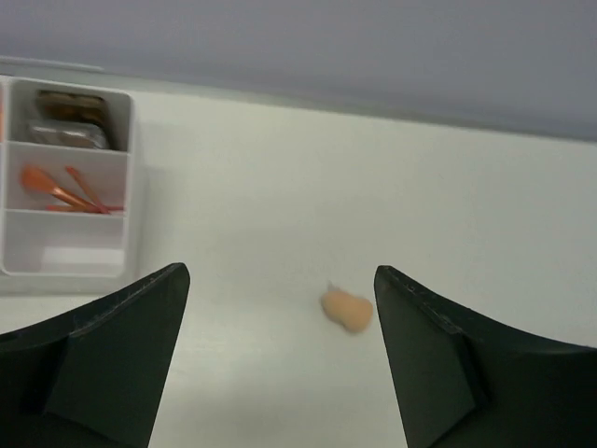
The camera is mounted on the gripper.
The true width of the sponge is 3.5 cm.
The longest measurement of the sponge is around 5.8 cm.
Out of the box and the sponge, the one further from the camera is the sponge.
